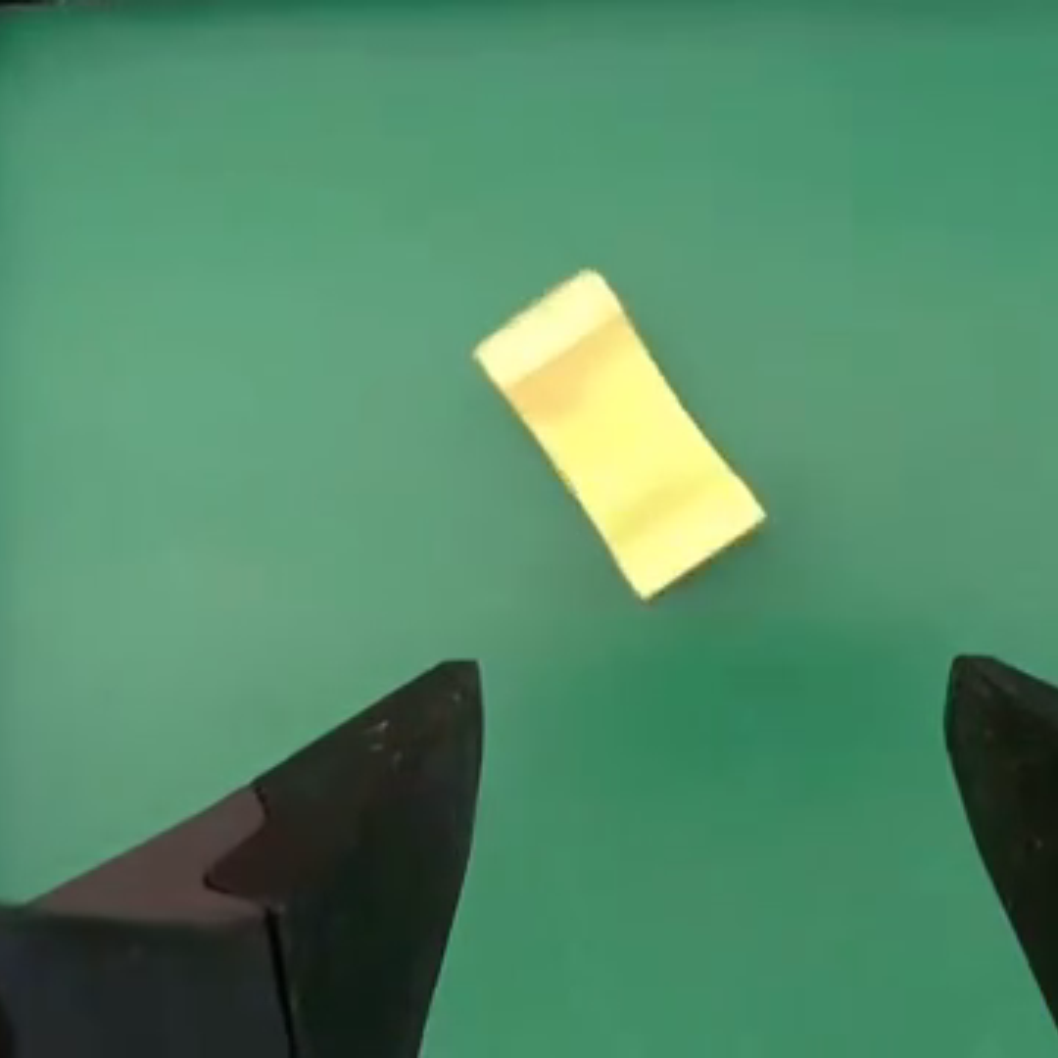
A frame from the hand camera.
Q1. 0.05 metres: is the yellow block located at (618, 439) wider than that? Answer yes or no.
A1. no

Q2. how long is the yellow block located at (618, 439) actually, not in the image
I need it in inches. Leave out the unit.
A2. 2.4

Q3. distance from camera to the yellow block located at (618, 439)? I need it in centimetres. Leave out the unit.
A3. 19.6

